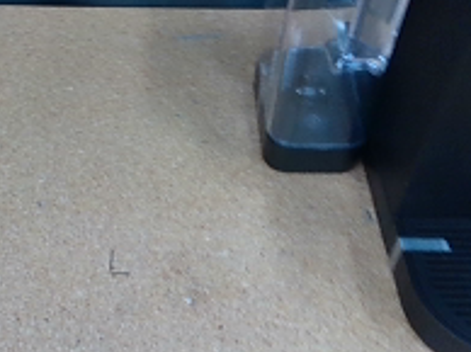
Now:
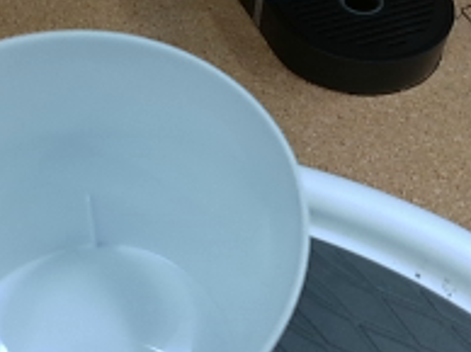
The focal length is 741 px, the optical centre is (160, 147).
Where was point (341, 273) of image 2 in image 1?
out of view
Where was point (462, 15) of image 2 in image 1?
out of view
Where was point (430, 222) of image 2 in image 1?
out of view
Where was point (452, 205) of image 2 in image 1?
out of view
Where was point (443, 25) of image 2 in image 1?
out of view
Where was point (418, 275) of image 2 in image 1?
out of view
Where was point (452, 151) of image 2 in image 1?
out of view
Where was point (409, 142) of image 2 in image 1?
out of view
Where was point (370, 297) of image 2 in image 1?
out of view
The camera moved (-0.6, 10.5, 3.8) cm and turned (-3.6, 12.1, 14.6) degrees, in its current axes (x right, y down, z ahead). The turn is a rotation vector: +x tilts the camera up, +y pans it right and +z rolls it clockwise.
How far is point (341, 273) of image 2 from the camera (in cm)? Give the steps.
In image 1: out of view, so can't triangulate
Depth ≈ 19.1 cm
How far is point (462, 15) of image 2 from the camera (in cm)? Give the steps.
In image 1: out of view, so can't triangulate
Depth ≈ 52.0 cm
